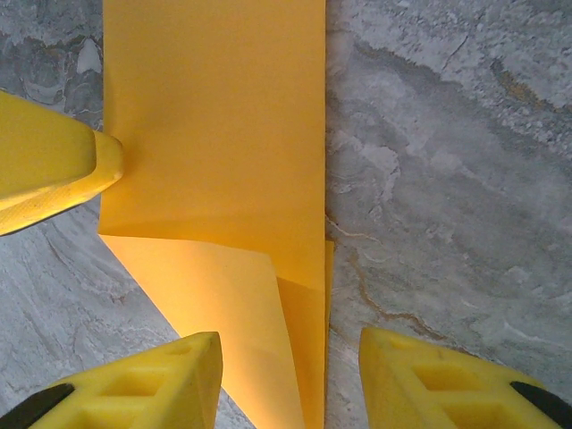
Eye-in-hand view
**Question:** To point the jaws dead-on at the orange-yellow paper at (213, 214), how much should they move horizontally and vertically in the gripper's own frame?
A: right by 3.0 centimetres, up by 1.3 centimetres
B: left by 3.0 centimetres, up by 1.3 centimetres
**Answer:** B

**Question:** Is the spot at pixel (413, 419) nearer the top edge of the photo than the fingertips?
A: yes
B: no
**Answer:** B

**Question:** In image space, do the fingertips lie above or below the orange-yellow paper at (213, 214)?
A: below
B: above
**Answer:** A

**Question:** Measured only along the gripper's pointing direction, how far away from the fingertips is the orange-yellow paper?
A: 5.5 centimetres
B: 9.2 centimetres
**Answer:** A

